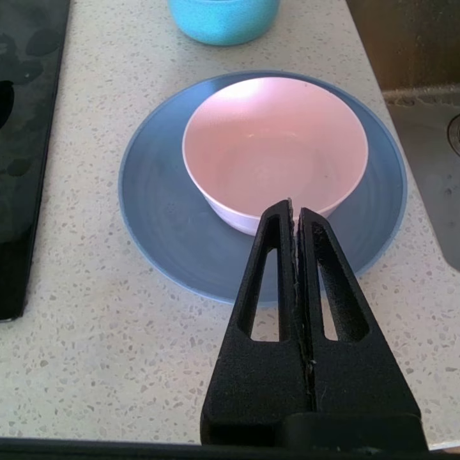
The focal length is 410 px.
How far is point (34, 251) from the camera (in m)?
0.267
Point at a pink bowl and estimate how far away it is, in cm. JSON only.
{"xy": [276, 144], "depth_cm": 30.6}
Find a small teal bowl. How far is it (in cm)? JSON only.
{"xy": [225, 23], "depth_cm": 34.4}
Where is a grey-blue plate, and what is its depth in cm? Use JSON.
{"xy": [190, 245], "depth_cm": 26.0}
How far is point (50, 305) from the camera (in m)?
0.252
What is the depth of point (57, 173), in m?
0.297
